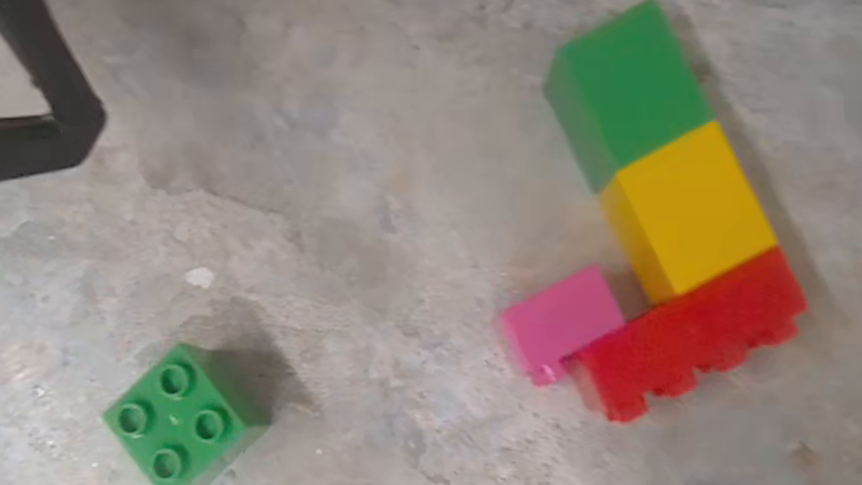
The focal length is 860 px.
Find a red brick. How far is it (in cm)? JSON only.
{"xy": [696, 335], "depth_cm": 24.8}
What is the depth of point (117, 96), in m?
0.301
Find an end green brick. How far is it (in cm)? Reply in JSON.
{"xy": [628, 84], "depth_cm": 25.6}
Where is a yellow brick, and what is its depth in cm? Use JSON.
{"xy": [696, 211], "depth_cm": 25.0}
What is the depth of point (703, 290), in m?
0.248
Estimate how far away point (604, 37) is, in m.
0.258
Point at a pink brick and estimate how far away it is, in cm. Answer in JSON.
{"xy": [562, 316], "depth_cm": 25.2}
